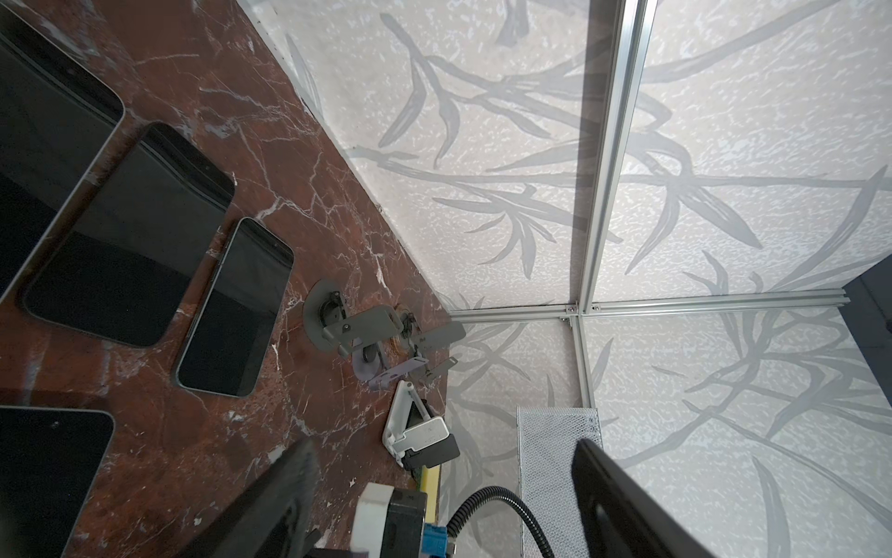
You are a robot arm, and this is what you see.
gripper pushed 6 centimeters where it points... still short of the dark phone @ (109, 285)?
Yes
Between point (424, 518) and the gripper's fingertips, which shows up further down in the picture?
Point (424, 518)
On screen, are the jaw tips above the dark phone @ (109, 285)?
No
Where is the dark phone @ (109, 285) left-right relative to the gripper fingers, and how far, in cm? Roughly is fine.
21 centimeters to the left
